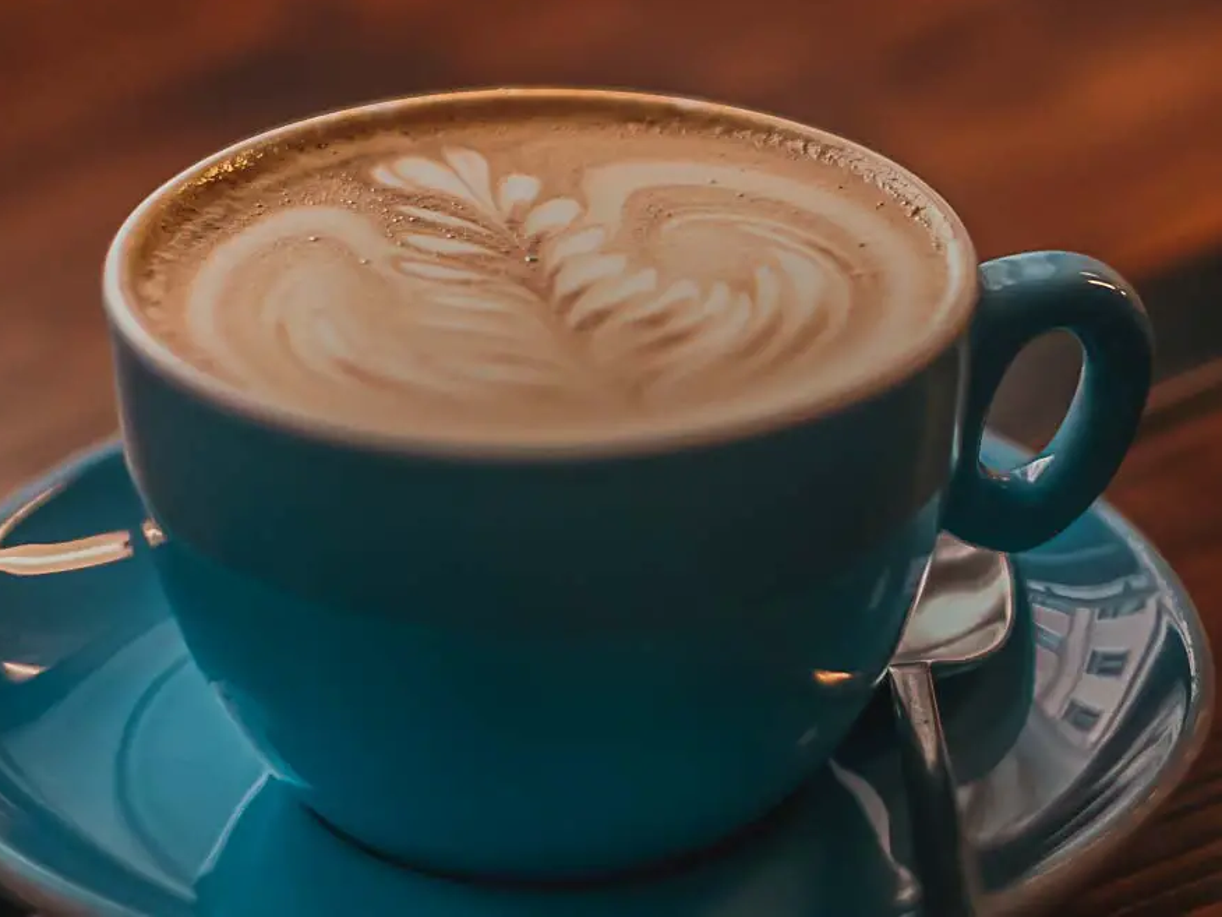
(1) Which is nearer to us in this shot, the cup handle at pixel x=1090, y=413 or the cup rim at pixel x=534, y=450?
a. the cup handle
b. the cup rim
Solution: b
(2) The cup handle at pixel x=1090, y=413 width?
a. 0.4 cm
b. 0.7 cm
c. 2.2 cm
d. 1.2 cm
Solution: c
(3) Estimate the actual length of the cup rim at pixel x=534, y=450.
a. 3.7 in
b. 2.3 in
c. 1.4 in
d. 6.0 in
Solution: a
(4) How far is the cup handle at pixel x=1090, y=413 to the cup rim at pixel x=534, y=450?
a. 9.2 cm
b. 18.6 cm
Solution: a
